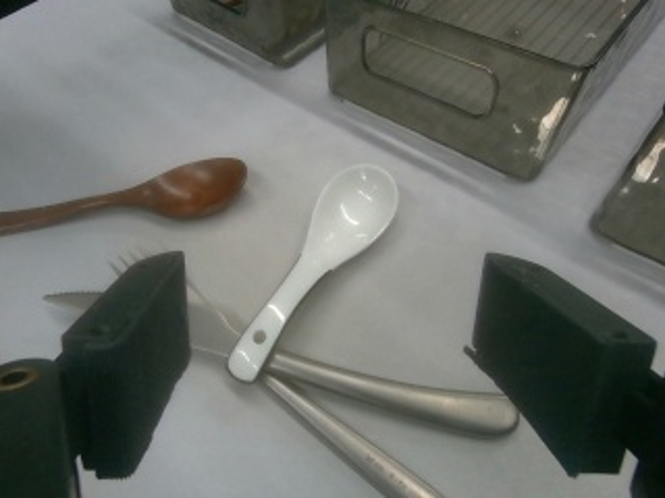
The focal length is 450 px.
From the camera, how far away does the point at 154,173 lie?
11.32 inches

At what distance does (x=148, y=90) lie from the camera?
0.335m

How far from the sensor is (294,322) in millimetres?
227

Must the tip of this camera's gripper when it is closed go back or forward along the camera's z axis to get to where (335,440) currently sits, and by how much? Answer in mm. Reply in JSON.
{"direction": "forward", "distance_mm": 79}

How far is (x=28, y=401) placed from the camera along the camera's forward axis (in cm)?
5.6

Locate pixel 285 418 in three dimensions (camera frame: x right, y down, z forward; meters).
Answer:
(-0.021, 0.076, 0.200)

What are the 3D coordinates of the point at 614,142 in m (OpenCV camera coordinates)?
(0.167, -0.064, 0.284)

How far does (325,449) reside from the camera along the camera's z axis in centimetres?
19.3

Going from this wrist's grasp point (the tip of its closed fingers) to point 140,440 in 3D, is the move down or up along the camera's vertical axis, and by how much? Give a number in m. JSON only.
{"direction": "down", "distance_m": 0.025}

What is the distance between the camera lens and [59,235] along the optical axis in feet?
0.860

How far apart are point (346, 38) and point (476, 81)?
82 mm

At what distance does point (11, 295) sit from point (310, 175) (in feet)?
0.616

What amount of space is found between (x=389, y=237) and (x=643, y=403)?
18.6 cm

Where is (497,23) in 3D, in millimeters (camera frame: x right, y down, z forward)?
(124, -171, 353)

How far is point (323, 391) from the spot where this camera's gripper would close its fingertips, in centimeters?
11.0

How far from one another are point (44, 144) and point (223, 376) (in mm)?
229

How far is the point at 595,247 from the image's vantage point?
24.4 cm

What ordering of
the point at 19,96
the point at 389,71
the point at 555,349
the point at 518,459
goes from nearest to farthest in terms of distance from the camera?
the point at 555,349 → the point at 518,459 → the point at 389,71 → the point at 19,96

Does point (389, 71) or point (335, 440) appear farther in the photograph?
point (389, 71)

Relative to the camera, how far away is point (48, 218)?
26.3 centimetres

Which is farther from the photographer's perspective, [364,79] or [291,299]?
[364,79]

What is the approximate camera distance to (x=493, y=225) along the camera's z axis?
0.255 m

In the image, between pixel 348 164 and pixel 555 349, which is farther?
pixel 348 164

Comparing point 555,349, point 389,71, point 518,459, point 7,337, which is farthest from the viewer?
point 389,71

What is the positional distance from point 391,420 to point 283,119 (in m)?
0.207

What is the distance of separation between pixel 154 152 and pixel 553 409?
0.934ft

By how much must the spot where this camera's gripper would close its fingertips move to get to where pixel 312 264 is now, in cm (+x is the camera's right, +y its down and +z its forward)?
(-0.8, 0.1, 11.3)
